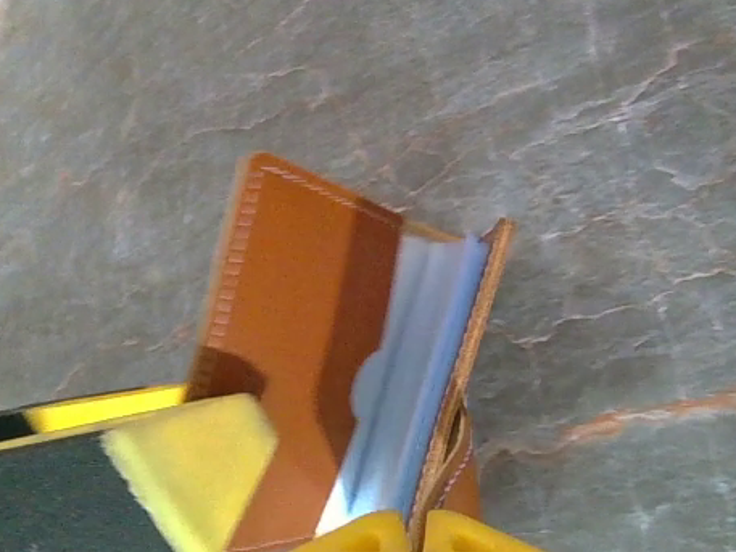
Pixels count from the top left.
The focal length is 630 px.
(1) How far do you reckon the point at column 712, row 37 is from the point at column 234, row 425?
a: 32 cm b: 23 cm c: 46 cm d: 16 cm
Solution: d
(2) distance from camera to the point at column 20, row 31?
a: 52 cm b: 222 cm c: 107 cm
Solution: a
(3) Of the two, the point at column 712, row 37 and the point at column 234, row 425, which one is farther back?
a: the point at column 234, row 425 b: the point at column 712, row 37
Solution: b
